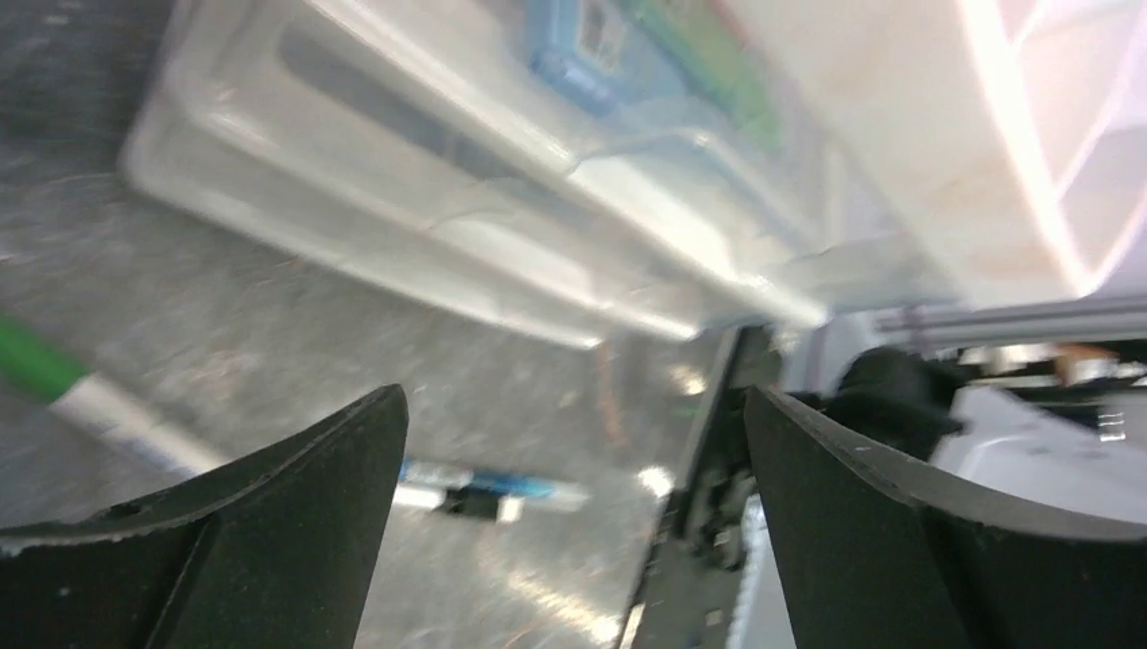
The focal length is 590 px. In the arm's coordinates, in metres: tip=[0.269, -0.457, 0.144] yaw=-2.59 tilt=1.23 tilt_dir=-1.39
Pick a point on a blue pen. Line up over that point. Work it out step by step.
Blue pen: at (555, 494)
Where the gripper would land: (350, 416)
Error right in the image ≈ 0.112 m
Error up in the image ≈ -0.039 m
Image right, in the arm's axes = (cos(yaw), sin(yaw)) = (cos(-2.59), sin(-2.59)) = (-0.852, -0.524)
Image up, in the arm's axes = (-sin(yaw), cos(yaw)) = (0.524, -0.852)
Move = error right · image right + error up · image up = 0.112 · (-0.852, -0.524) + (-0.039) · (0.524, -0.852) = (-0.116, -0.025) m
New position = tip + move = (0.269, -0.457) + (-0.116, -0.025) = (0.153, -0.482) m
Distance to move = √((-0.116)² + (-0.025)²) = 0.119 m
Lined up already (within 0.02 m)? 0.119 ≥ 0.02, so no
